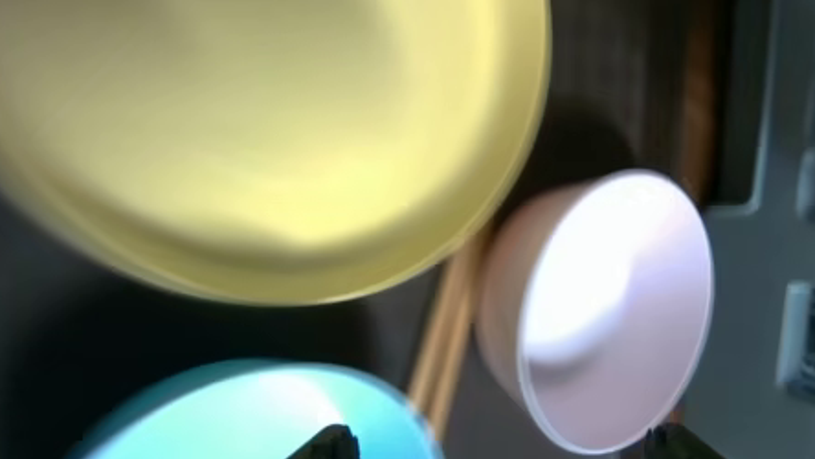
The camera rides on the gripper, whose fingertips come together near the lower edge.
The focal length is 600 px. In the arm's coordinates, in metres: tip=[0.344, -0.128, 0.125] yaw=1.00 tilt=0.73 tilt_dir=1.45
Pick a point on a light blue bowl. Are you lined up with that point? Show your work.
Light blue bowl: pixel (206, 432)
Spot straight below the gripper: (262, 304)
Gap right in the picture ≈ -0.015 m
Gap up in the picture ≈ -0.044 m
Picture right, in the arm's axes = (cos(yaw), sin(yaw)) = (cos(1.00), sin(1.00)) = (0.540, 0.841)
Picture up, in the arm's axes = (-sin(yaw), cos(yaw)) = (-0.841, 0.540)
Move = gap right * picture right + gap up * picture up = -0.015 * (0.540, 0.841) + (-0.044) * (-0.841, 0.540) = (0.029, -0.036) m
Goal = tip + move = (0.344, -0.128) + (0.029, -0.036) = (0.373, -0.164) m
Length of the move = sqrt(0.029^2 + (-0.036)^2) = 0.046 m
Lined up (within 0.02 m)? 0.046 >= 0.02, so no
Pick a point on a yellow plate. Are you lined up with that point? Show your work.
Yellow plate: pixel (239, 87)
Spot straight below the gripper: (262, 304)
Gap right in the picture ≈ 0.003 m
Gap up in the picture ≈ 0.066 m
Picture right, in the arm's axes = (cos(yaw), sin(yaw)) = (cos(1.00), sin(1.00)) = (0.540, 0.841)
Picture up, in the arm's axes = (-sin(yaw), cos(yaw)) = (-0.841, 0.540)
Move = gap right * picture right + gap up * picture up = 0.003 * (0.540, 0.841) + 0.066 * (-0.841, 0.540) = (-0.054, 0.038) m
Goal = tip + move = (0.344, -0.128) + (-0.054, 0.038) = (0.290, -0.090) m
Length of the move = sqrt((-0.054)^2 + 0.038^2) = 0.066 m
Lined up (within 0.02 m)? 0.066 >= 0.02, so no
